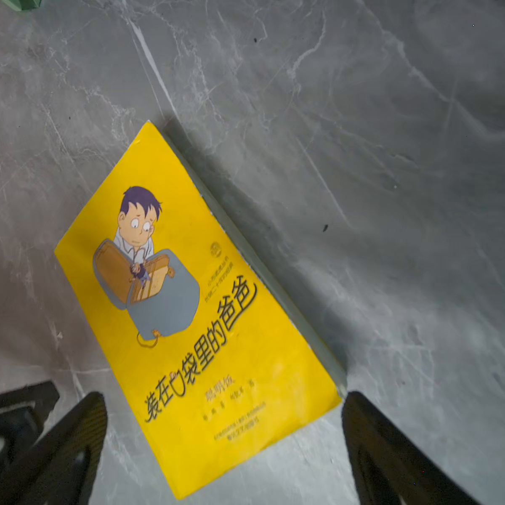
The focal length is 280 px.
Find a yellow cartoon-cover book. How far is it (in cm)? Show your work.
Location: (225, 379)
Endpoints: (106, 177), (266, 446)
Size in pixels = √((266 - 106)² + (446 - 177)²) = 313 px
Actual size ≈ 20.9 cm
Depth = focal length × actual size / size in pixels = 280 × 20.9 / 313 = 18.7 cm
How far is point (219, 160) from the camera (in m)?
0.208
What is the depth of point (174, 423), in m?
0.198
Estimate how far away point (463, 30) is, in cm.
15.2
